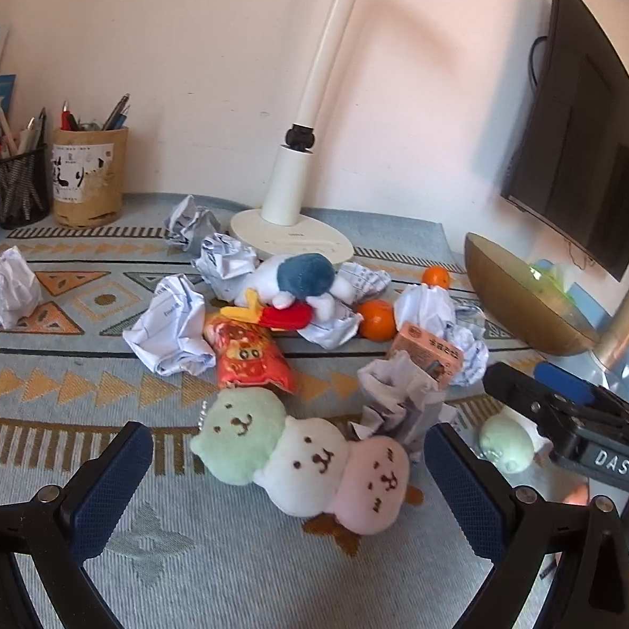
Hey, can you tell me if the blue-capped plush is wider than 7.5 centimeters? True or false? -> False
In camera-relative terms, what left/right, up/down and forward/back movement carries the three-ball plush toy near (311, 472) to the position of the red pouch near (249, 357)? Report lengths in cm. -> 3.3 centimeters to the left, then 5.0 centimeters up, then 5.3 centimeters forward
The three-ball plush toy is fixed. To meet it, should the blue-capped plush go farther from the camera or closer to the camera? Reply with one of those two words. -> Closer
